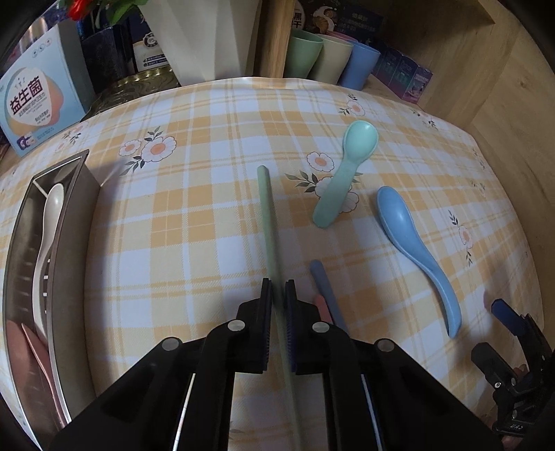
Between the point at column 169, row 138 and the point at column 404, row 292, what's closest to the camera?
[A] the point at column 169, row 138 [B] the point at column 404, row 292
B
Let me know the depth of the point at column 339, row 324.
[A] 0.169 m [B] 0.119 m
B
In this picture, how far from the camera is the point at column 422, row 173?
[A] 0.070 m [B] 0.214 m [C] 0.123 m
B
